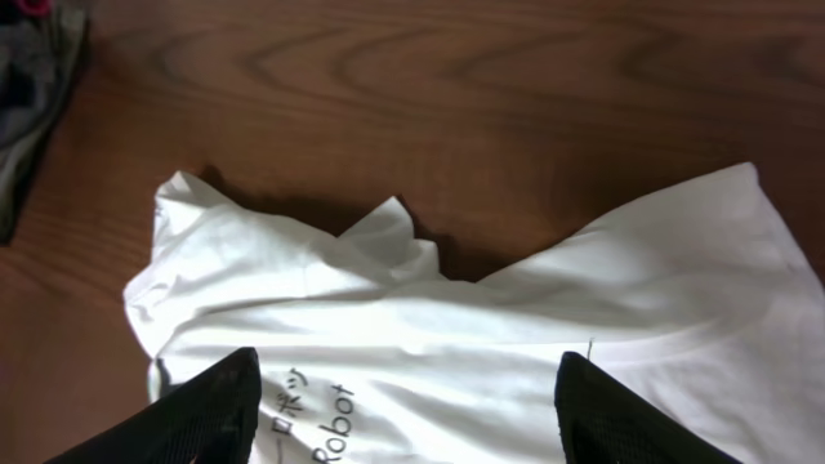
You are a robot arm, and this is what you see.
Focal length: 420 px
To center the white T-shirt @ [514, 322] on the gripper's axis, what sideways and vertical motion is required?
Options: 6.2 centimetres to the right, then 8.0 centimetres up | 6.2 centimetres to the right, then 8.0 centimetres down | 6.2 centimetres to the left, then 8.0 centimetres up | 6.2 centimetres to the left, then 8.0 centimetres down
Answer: 6.2 centimetres to the right, then 8.0 centimetres down
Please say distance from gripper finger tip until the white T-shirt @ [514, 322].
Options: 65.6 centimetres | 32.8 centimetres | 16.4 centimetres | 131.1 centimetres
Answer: 16.4 centimetres
